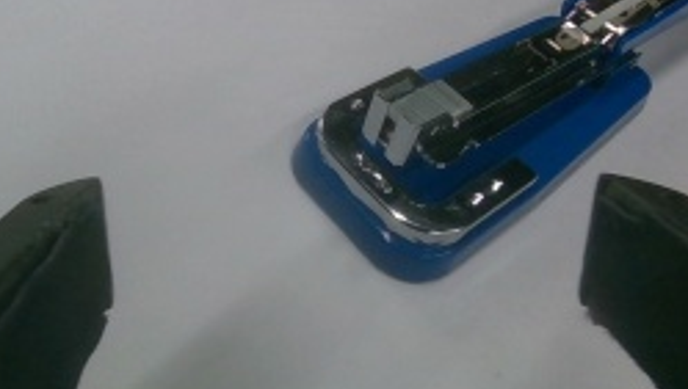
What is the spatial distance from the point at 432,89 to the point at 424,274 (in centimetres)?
4.9

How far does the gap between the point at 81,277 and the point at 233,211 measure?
8.7 centimetres

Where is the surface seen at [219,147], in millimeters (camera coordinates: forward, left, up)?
(179, 38, 14)

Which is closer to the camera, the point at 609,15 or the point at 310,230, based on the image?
the point at 310,230

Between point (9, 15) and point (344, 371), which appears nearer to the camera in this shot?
point (344, 371)

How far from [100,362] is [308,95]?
0.107 m

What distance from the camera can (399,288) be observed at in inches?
6.42

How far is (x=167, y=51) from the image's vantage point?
0.200 metres

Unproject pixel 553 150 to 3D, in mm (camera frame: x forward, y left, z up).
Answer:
(192, -64, 14)

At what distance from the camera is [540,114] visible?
193 millimetres

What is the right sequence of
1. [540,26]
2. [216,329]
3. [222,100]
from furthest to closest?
[540,26], [222,100], [216,329]

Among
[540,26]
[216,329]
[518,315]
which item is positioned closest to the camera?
[216,329]

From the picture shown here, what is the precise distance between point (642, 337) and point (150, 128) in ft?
0.464

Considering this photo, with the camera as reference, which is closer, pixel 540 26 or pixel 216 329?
pixel 216 329

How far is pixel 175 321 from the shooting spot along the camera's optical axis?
14.4 centimetres

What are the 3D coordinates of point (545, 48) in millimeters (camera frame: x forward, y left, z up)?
(189, -62, 45)

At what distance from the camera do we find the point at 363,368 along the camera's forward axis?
0.148 meters

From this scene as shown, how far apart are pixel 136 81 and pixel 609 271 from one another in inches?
5.96

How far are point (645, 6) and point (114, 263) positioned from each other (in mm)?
195

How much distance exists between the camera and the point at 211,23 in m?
0.213

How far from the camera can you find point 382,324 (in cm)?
15.6

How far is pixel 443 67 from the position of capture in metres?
0.205

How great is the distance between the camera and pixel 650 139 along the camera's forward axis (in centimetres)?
22.1
